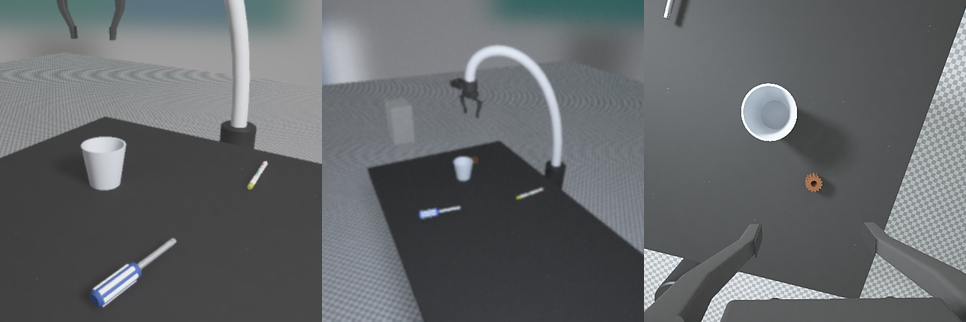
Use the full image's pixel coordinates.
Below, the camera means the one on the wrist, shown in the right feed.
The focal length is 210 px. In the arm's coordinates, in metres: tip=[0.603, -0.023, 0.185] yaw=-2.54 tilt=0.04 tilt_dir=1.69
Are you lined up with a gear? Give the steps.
Gear: pixel (815, 184)
Where the gripper would land: (804, 162)
Error right in the picture ≈ 0.019 m
Error up in the picture ≈ -0.039 m
Picture right, in the arm's axes = (cos(yaw), sin(yaw)) = (cos(-2.54), sin(-2.54)) = (-0.824, -0.566)
Picture up, in the arm's axes = (-sin(yaw), cos(yaw)) = (0.566, -0.824)
Move = error right × picture right + error up × picture up = 0.019 × (-0.824, -0.566) + (-0.039) × (0.566, -0.824) = (-0.038, 0.021) m
Target = tip + move = (0.603, -0.023) + (-0.038, 0.021) = (0.565, -0.002) m
Length of the move = √((-0.038)² + 0.021²) = 0.043 m
Lined up (within 0.02 m)? 0.043 ≥ 0.02, so no
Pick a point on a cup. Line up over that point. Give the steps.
Cup: pixel (769, 112)
Where the gripper would land: (804, 162)
Error right in the picture ≈ -0.060 m
Error up in the picture ≈ 0.091 m
Picture right, in the arm's axes = (cos(yaw), sin(yaw)) = (cos(-2.54), sin(-2.54)) = (-0.824, -0.566)
Picture up, in the arm's axes = (-sin(yaw), cos(yaw)) = (0.566, -0.824)
Move = error right × picture right + error up × picture up = -0.060 × (-0.824, -0.566) + 0.091 × (0.566, -0.824) = (0.101, -0.041) m
Target = tip + move = (0.603, -0.023) + (0.101, -0.041) = (0.704, -0.064) m
Length of the move = √(0.101² + (-0.041)²) = 0.109 m
Lined up to begin with (within 0.02 m)? 0.109 ≥ 0.02, so no
